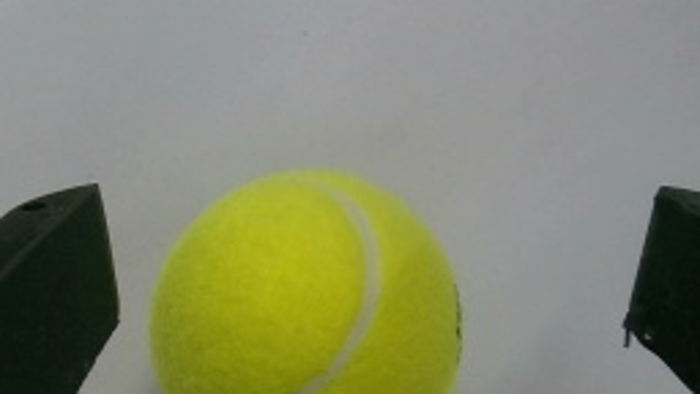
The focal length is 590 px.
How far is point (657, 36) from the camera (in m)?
0.208
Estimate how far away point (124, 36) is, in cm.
18.0
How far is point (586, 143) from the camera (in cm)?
19.0
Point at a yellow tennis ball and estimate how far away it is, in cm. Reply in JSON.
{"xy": [304, 329], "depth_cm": 9.8}
